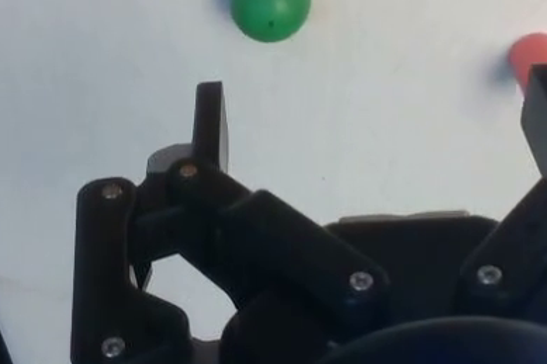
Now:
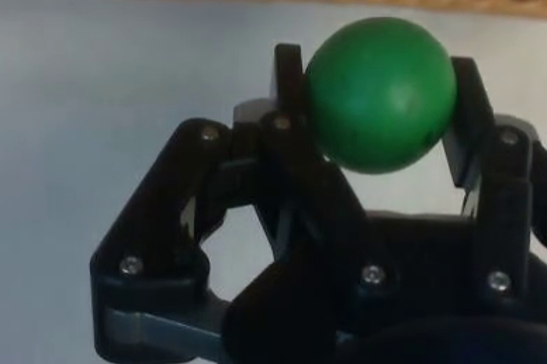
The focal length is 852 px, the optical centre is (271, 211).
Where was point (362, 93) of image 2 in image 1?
out of view
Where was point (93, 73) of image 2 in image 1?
out of view
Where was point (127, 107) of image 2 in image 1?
out of view
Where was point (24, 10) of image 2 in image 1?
out of view
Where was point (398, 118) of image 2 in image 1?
out of view
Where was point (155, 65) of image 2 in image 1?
out of view
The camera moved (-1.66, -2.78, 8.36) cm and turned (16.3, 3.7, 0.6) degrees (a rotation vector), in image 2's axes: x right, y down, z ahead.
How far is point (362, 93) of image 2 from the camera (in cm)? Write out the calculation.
Same point in image 1: out of view, so can't triangulate
Depth ≈ 20.1 cm
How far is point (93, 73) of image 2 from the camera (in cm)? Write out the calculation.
Same point in image 1: out of view, so can't triangulate
Depth ≈ 35.1 cm
